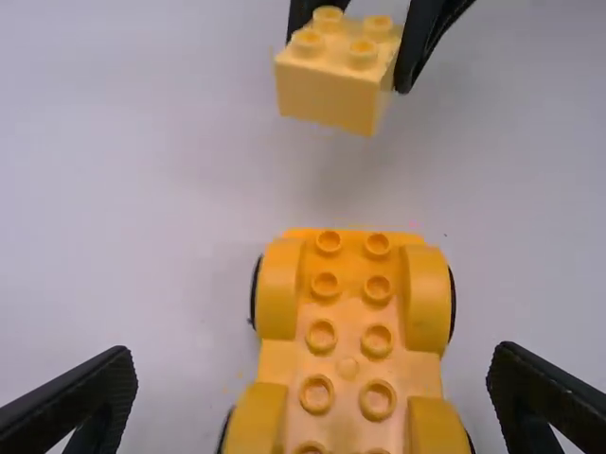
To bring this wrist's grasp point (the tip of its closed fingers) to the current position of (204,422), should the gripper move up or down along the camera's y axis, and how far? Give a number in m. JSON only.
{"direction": "down", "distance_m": 0.026}

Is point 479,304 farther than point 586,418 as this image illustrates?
Yes

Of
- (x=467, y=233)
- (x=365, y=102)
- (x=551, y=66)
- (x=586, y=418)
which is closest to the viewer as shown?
(x=586, y=418)

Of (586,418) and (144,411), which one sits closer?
(586,418)

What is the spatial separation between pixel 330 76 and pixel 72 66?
0.737 feet

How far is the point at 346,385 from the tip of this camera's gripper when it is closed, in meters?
0.01

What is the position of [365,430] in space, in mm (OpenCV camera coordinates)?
(14, 50, 92)

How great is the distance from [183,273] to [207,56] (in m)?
0.16

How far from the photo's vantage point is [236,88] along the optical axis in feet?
0.72

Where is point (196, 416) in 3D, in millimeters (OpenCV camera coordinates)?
(-36, 59, 116)

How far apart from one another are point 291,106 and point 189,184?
0.265 ft

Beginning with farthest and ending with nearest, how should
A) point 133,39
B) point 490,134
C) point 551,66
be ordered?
1. point 133,39
2. point 551,66
3. point 490,134

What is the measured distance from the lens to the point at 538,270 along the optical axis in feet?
0.46

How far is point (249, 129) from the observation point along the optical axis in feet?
0.64

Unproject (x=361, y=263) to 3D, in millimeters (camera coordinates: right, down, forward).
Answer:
(16, 11, 121)

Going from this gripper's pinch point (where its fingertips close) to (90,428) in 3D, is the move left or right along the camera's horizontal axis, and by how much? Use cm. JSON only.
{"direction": "left", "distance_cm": 4.9}

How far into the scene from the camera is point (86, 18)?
0.28m

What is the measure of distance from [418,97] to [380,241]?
118mm

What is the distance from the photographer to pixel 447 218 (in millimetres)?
157

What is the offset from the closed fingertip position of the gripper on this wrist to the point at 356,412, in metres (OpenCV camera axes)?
(0.011, 0.013, 0.000)

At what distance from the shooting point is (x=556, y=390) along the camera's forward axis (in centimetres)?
7.0

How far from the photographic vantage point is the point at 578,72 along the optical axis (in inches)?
8.47

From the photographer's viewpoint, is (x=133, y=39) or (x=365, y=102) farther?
(x=133, y=39)

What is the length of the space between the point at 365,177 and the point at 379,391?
0.10m

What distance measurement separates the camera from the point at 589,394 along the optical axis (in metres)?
0.07

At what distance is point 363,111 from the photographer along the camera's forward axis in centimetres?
10.6

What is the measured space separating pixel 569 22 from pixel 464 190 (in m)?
0.18
